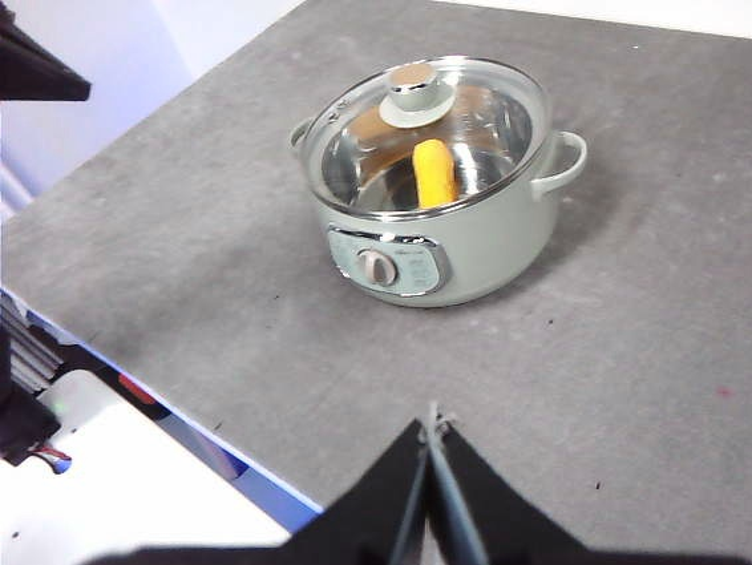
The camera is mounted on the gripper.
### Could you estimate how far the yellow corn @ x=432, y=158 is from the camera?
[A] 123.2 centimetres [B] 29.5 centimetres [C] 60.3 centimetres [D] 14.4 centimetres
C

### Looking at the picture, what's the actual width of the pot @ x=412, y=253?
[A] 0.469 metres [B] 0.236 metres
B

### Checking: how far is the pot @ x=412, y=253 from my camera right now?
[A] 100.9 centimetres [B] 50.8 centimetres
B

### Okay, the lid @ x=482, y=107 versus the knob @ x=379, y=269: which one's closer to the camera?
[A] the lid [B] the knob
B

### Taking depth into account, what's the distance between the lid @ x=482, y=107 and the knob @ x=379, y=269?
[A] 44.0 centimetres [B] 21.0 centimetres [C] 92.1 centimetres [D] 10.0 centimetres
B

